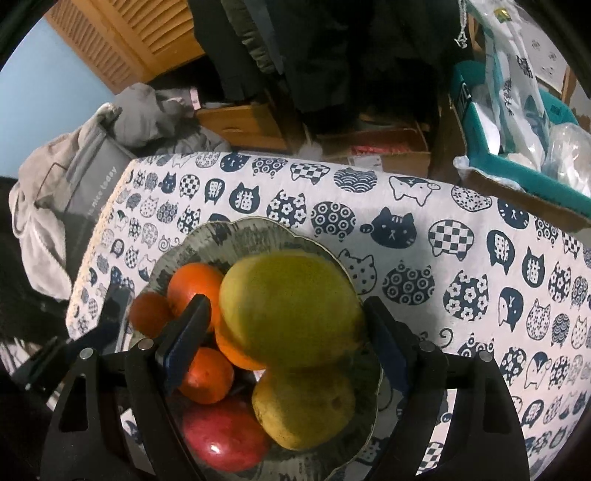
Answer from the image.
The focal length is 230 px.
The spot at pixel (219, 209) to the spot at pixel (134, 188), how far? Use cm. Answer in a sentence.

The distance from the spot at pixel (219, 209) to the spot at pixel (134, 188) is 23.0 centimetres.

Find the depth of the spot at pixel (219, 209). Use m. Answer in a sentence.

The depth of the spot at pixel (219, 209) is 0.253 metres.

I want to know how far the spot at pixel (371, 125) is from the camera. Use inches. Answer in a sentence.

Looking through the camera, the spot at pixel (371, 125) is about 21.4 inches away.

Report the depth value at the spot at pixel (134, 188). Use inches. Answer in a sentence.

Along the camera's viewing axis, the spot at pixel (134, 188) is 13.6 inches out.

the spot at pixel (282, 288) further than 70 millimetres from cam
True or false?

true

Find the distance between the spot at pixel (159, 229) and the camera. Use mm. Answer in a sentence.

The distance from the camera to the spot at pixel (159, 229) is 292 millimetres.

